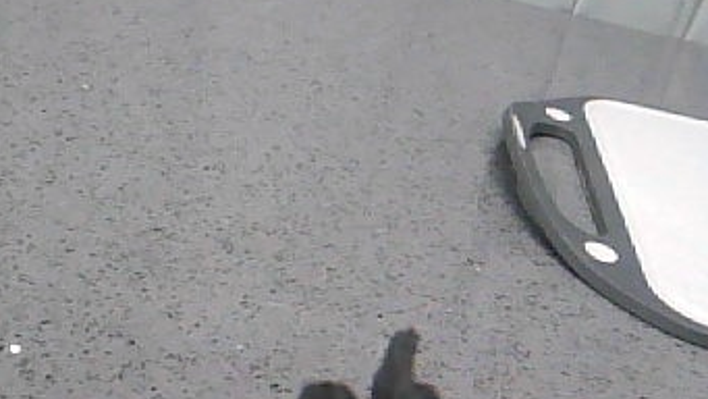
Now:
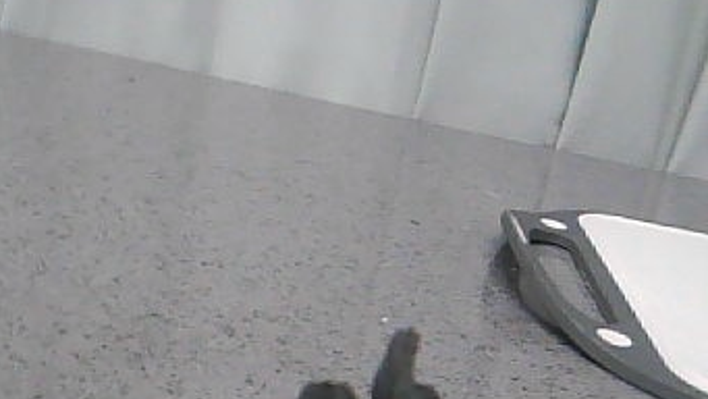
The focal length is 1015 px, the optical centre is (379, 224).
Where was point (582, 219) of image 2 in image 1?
[587, 107]
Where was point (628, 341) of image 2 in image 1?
[614, 256]
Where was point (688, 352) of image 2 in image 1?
[671, 267]
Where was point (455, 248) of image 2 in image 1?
[457, 143]
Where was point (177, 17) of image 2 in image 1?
out of view
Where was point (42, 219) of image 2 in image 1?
[50, 116]
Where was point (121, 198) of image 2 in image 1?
[128, 90]
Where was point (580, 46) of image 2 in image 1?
out of view
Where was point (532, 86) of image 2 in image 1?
out of view
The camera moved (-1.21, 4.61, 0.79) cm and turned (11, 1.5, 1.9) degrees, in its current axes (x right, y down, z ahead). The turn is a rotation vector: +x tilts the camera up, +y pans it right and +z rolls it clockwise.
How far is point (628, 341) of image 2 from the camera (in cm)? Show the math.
Same point in image 1: (614, 256)
Lens distortion: small
Without the rotation = (614, 256) rotated by (-11, -1.5, -1.9) degrees = (596, 446)
Disparity in y = 446 − 341 = 105 px
Pixels from centre = 446 − 224 = 222 px
Depth = (focal length × move down − pixels from centre × move ahead) ÷ disparity = (1015 × 4.61 − 222 × 0.79) ÷ 105 = (4679.15 − 175.38) ÷ 105 = 4503.77 ÷ 105 = 42.9 cm
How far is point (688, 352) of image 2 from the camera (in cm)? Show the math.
Same point in image 1: (671, 267)
Lens distortion: small
Without the rotation = (671, 267) rotated by (-11, -1.5, -1.9) degrees = (654, 456)
Disparity in y = 456 − 352 = 104 px
Pixels from centre = 456 − 224 = 232 px
Depth = (focal length × move down − pixels from centre × move ahead) ÷ disparity = (1015 × 4.61 − 232 × 0.79) ÷ 104 = (4679.15 − 183.28) ÷ 104 = 4495.87 ÷ 104 = 43.2 cm
